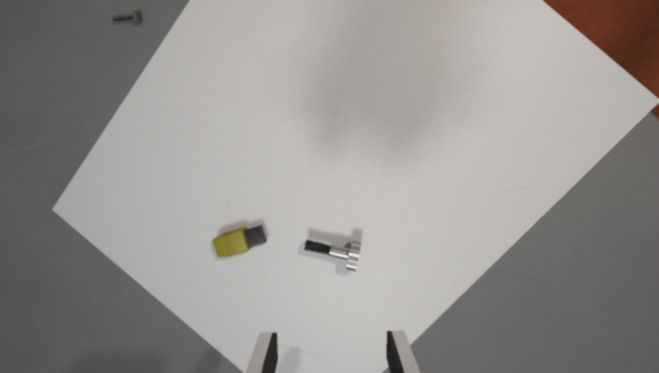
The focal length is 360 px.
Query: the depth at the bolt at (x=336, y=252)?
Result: 0.225 m
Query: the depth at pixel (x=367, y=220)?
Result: 0.233 m
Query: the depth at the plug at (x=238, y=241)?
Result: 0.236 m
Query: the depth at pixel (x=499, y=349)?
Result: 0.235 m
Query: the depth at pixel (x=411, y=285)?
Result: 0.236 m
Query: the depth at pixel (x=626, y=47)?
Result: 0.931 m
